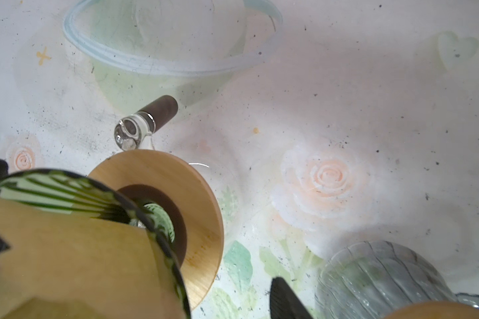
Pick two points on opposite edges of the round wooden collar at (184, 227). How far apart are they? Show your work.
Actual span ≈ 8.5 cm
Edge pixels: (125, 151), (217, 269)
Span in the image = √((217 - 125)² + (269 - 151)²) = 150 px
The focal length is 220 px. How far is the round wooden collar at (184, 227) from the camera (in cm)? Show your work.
Distance = focal length × actual span / span in the image = 220 × 8.5 / 150 = 12.5 cm
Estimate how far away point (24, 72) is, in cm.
30.5
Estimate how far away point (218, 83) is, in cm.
25.3
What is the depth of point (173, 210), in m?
0.131
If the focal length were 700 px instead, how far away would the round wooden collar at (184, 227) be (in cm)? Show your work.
Distance = focal length × actual span / span in the image = 700 × 8.5 / 150 = 39.7 cm
